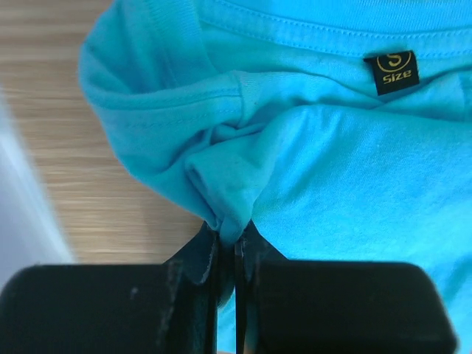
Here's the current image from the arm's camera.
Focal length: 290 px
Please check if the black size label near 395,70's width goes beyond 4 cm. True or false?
False.
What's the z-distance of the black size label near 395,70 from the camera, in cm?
12.6 cm.
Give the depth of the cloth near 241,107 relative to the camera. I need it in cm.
12.8 cm.
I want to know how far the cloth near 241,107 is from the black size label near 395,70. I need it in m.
0.069 m.
